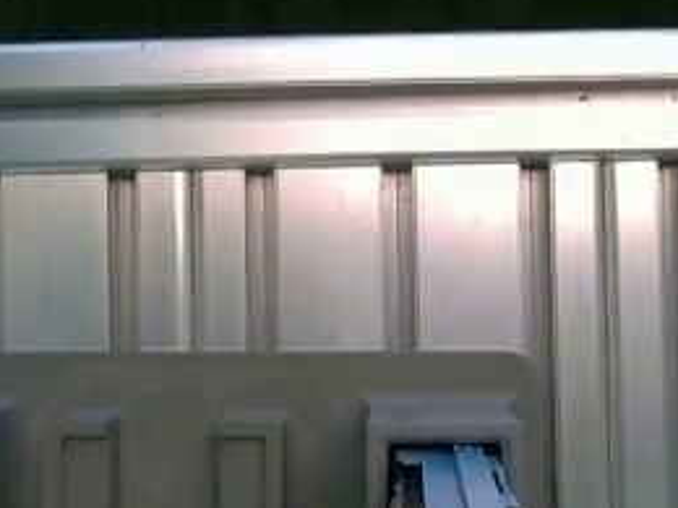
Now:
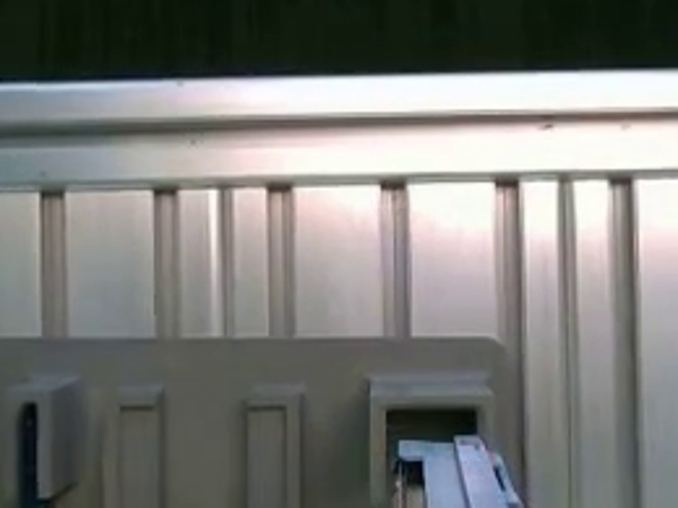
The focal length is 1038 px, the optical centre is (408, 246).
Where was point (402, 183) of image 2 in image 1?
[409, 165]
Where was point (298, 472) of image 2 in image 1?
out of view
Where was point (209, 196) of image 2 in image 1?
[175, 181]
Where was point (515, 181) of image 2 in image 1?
[544, 162]
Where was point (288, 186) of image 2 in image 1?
[270, 168]
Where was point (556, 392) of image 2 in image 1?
[595, 417]
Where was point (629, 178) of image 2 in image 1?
out of view
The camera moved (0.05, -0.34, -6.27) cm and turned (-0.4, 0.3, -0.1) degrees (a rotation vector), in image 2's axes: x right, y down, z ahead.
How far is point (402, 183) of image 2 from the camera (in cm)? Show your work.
Match in image 1: (409, 165)
Lens distortion: small
With the camera's turn undone = (409, 165) rotated by (0.4, -0.3, 0.1) degrees = (404, 158)
Parallax in y = 158 - 183 = -25 px
Pixels from centre = 158 - 246 = -88 px
Depth = (focal length * move down - pixels from centre * move ahead) / parallax = (1038 * (-0.34) - (-88) * (-6.27)) / (-25) = (-352.92 - 551.76) / (-25) = -904.68 / (-25) = 36.2 cm
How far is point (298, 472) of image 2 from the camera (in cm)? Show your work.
Match in image 1: out of view, so can't triangulate
Estimated depth: about 34.3 cm
